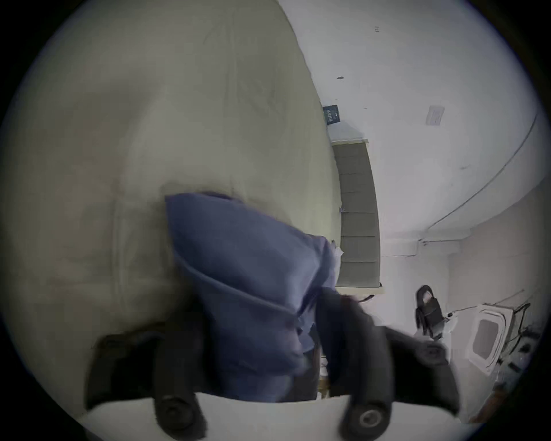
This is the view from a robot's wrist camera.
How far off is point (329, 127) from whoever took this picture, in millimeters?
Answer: ~1127 mm.
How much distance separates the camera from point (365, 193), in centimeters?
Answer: ~100.6 cm.
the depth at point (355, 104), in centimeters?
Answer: ~87.2 cm.
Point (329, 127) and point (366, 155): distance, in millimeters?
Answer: ~369 mm.
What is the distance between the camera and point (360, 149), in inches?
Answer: ~44.0 in.
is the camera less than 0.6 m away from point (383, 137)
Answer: No.
